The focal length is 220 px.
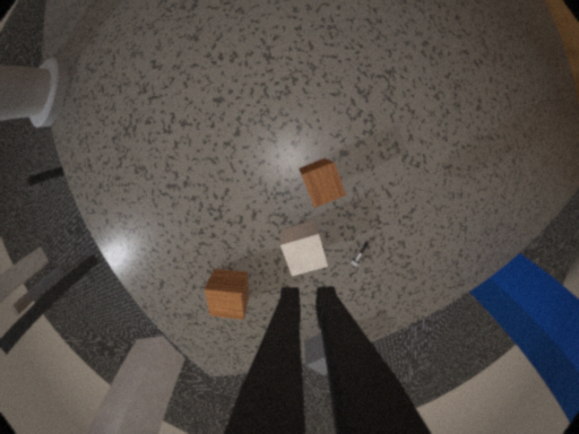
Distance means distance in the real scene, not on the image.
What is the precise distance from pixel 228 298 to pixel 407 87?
0.23 metres

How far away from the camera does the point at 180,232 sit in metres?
0.18

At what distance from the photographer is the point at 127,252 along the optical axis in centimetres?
19.1

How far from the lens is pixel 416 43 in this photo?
0.409 ft

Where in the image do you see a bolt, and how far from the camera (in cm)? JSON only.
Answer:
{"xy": [360, 253], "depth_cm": 18.5}

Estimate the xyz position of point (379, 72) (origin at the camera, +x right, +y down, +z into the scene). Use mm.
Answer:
(73, -116, 138)

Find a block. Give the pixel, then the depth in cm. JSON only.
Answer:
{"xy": [302, 248], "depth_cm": 15.6}

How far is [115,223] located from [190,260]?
9.7 centimetres

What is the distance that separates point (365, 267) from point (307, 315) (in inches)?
3.26

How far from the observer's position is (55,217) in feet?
3.37

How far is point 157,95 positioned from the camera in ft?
0.46

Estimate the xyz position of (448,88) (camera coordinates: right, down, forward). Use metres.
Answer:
(0.147, -0.119, 0.138)

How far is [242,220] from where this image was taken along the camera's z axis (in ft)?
0.59

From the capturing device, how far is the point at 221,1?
112 mm

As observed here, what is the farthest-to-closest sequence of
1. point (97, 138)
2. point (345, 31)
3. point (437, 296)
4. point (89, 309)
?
point (89, 309) > point (437, 296) > point (97, 138) > point (345, 31)

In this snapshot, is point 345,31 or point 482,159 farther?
point 482,159

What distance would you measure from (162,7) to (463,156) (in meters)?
0.32

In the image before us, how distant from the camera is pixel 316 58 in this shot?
0.443 feet

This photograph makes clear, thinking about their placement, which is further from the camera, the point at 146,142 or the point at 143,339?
the point at 143,339
